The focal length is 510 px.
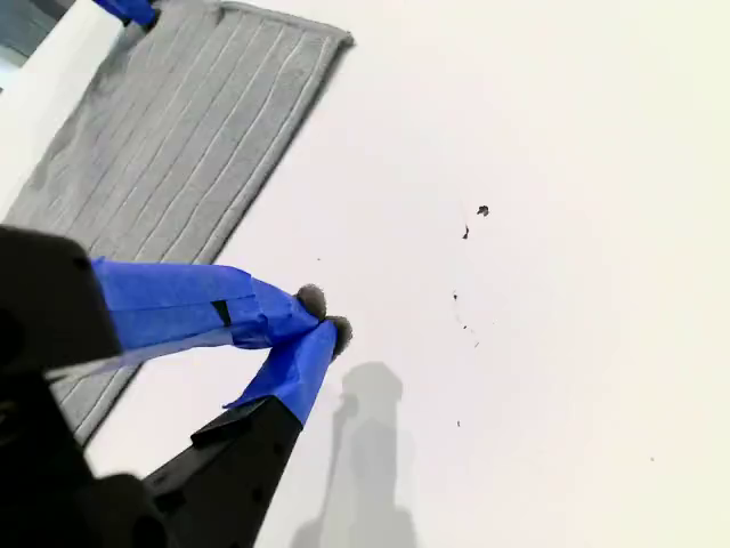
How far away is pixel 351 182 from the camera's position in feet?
0.689

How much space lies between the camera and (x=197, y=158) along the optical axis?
11.20 inches

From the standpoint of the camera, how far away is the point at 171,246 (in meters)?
0.261

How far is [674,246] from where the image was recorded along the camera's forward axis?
13.0 cm

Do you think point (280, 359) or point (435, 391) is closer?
point (280, 359)

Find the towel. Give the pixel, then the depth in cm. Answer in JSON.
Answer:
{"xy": [172, 148], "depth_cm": 30.3}

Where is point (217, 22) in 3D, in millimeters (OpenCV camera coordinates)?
(-101, -167, 345)

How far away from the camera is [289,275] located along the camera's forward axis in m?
0.209

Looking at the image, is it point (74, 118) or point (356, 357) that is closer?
point (356, 357)

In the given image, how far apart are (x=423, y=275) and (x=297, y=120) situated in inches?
4.72

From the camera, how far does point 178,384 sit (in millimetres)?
222

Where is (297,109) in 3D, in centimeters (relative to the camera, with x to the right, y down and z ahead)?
(-3.5, -8.0, 25.2)

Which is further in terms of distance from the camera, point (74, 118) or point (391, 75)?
point (74, 118)

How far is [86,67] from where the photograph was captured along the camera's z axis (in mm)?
446

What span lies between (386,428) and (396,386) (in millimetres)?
13

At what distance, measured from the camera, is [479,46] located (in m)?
0.197

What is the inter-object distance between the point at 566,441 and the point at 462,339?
40mm

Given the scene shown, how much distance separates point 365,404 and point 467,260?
56 mm
